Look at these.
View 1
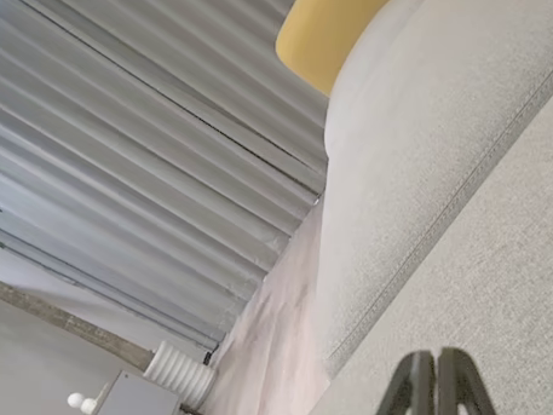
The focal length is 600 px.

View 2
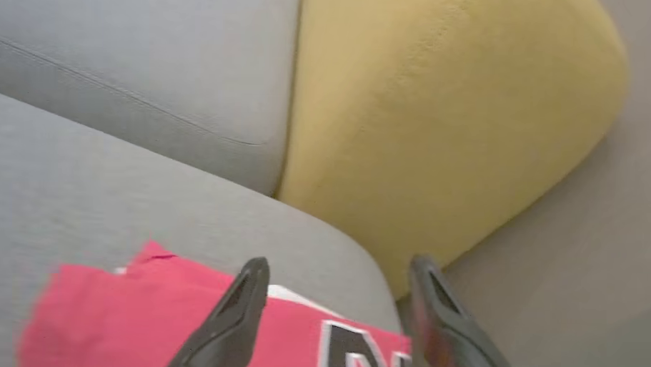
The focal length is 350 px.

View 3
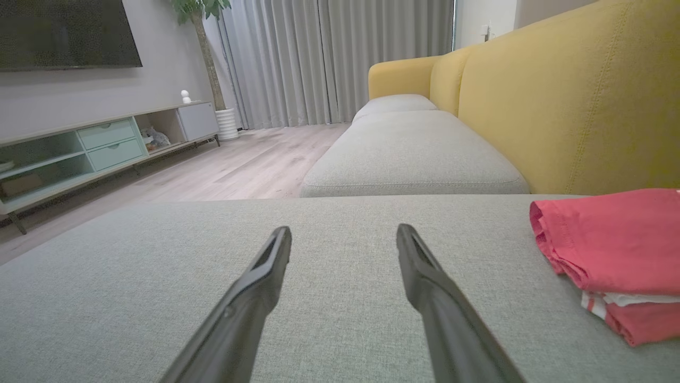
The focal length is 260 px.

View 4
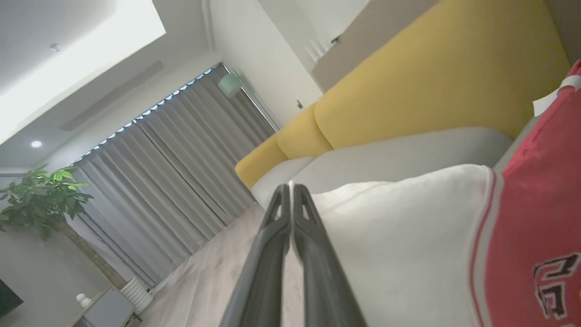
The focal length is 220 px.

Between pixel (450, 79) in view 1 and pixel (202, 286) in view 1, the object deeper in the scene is pixel (202, 286) in view 1.
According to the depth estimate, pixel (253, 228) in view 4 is 95.1 inches from the camera.
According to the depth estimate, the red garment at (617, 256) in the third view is 8.4 inches from the camera.
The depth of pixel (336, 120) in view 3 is 142.4 inches.
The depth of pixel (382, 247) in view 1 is 25.5 inches.
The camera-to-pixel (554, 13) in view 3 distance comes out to 40.7 inches.
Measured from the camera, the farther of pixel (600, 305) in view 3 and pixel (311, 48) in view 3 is pixel (311, 48) in view 3.
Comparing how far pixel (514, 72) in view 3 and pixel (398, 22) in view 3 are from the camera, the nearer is pixel (514, 72) in view 3.
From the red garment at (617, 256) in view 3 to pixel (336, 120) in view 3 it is 144.1 inches.
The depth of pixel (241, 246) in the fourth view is 84.9 inches.
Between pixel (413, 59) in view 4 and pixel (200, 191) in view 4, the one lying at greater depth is pixel (200, 191) in view 4.
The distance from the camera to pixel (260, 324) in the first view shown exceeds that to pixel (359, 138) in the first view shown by 83.2 inches.
